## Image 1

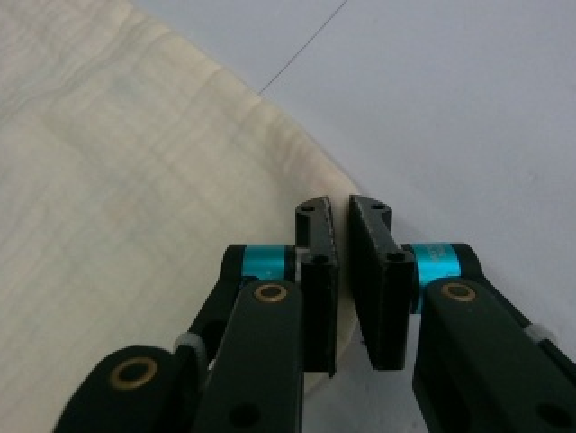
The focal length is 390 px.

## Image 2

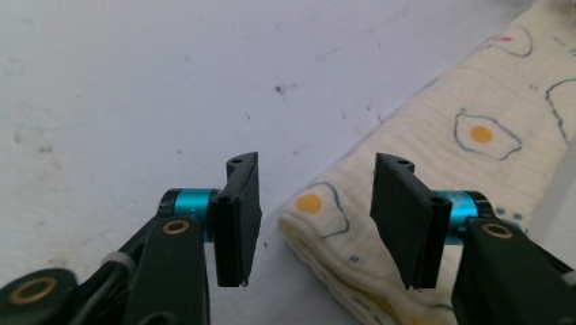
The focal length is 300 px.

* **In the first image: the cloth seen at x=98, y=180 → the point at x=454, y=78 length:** 12.7 cm
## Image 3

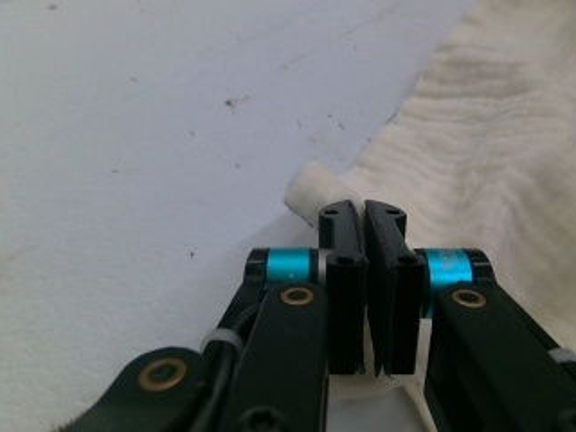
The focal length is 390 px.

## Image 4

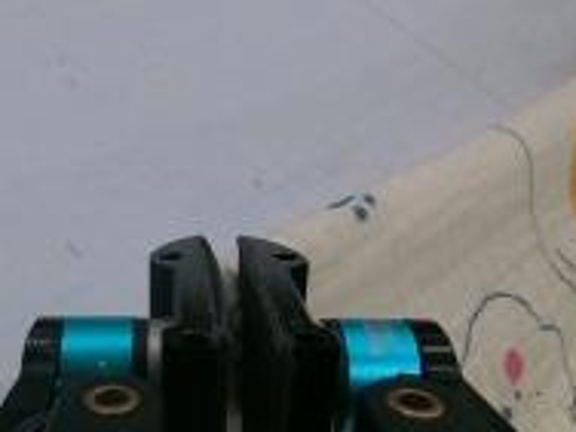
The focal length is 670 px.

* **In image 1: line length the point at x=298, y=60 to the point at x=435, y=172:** 6.5 cm
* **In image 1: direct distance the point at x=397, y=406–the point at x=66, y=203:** 12.4 cm
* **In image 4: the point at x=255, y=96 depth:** 24.6 cm
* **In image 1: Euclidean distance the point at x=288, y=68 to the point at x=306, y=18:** 2.4 cm
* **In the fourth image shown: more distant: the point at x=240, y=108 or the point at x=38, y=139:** the point at x=240, y=108
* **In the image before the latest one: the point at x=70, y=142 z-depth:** 19.4 cm
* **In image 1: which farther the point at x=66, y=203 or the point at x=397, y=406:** the point at x=66, y=203
